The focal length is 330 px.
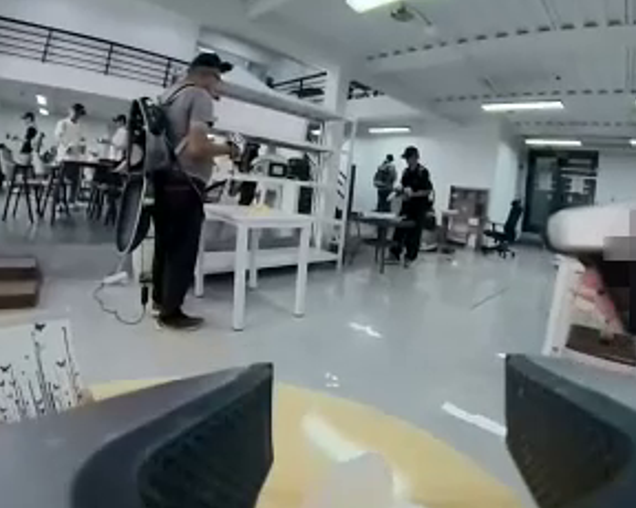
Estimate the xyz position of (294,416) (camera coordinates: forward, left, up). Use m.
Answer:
(0.421, 0.034, -0.208)

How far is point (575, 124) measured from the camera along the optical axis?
4.167 meters

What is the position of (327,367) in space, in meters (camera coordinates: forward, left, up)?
(1.931, -0.045, -0.659)

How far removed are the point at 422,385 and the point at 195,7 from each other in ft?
12.520

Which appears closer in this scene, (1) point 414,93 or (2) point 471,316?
(2) point 471,316

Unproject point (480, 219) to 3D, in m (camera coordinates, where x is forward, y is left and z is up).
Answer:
(4.890, -2.578, 0.508)

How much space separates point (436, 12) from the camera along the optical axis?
8.734ft

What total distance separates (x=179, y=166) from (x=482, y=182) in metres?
4.503

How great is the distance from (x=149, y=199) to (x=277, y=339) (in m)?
1.161

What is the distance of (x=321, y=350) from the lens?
84.29 inches

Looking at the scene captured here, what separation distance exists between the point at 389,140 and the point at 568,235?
544.2 cm

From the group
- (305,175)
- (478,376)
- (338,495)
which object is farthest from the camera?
(305,175)

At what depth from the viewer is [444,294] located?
10.934 ft

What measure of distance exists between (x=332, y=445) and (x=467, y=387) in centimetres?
165.0

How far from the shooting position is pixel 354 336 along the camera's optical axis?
2.340 m

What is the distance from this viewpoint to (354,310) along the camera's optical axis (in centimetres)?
284.3

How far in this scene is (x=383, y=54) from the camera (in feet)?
12.868

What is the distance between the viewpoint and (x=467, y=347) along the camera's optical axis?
2.184m

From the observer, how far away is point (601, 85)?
321.9 centimetres

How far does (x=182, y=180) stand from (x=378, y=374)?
5.243ft

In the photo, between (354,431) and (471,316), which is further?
(471,316)

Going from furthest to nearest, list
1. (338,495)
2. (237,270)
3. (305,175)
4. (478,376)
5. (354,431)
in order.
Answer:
(305,175) > (237,270) > (478,376) > (354,431) > (338,495)
